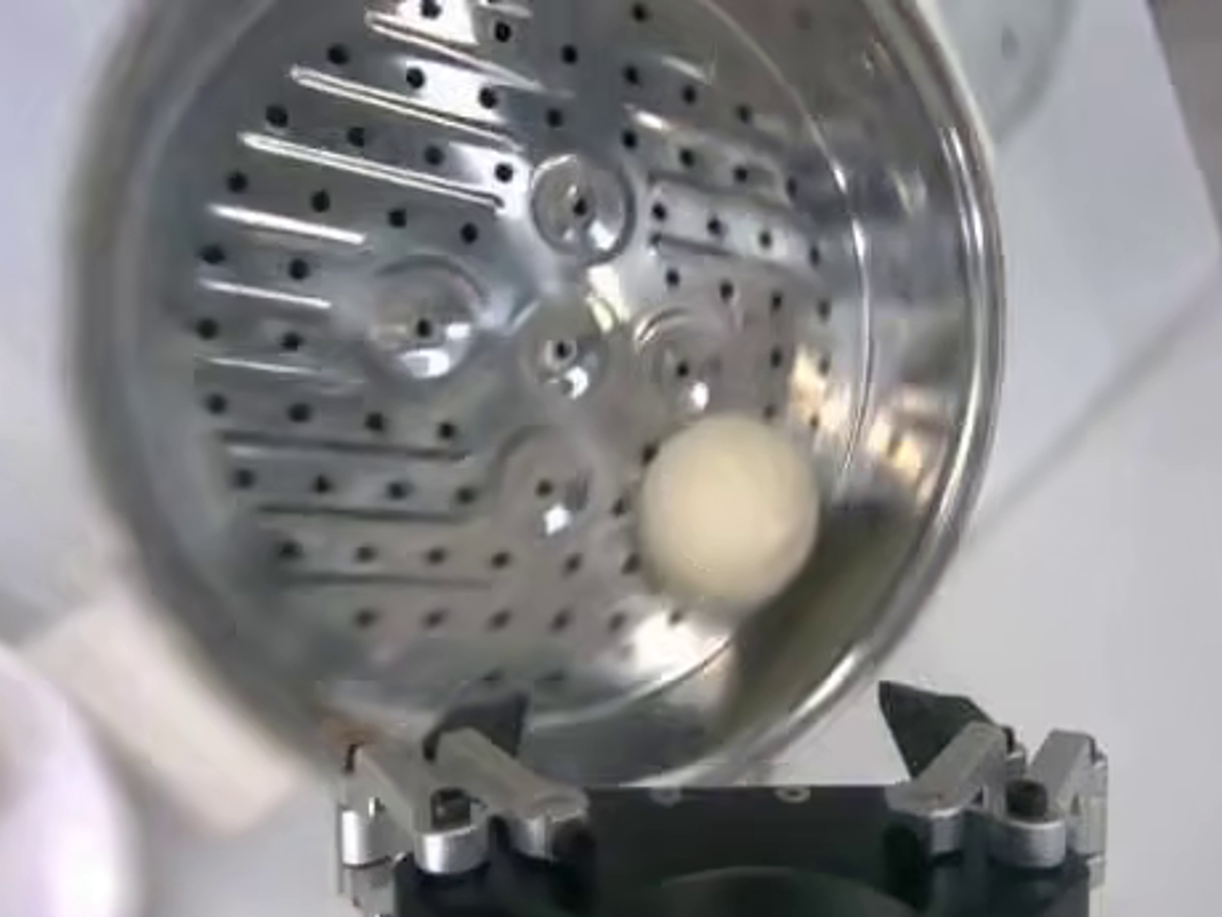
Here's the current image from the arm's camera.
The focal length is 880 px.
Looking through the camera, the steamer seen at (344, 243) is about 11.2 inches away.
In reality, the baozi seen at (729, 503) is 2.8 inches wide.
